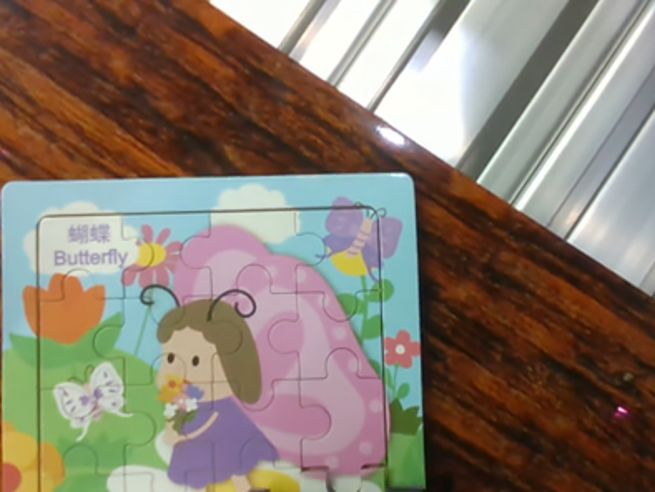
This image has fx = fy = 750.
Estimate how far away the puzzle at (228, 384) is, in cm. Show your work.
Physical span ≈ 14.8 cm
Endpoints: (4, 389), (420, 380)
Span in pixels = sqrt((420 - 4)^2 + (389 - 380)^2) = 416 px
Depth = focal length * physical span / span in pixels = 750 * 14.8 / 416 = 26.7 cm
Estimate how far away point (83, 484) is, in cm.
26.4
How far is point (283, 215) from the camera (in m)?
0.273
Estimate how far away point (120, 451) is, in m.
0.265
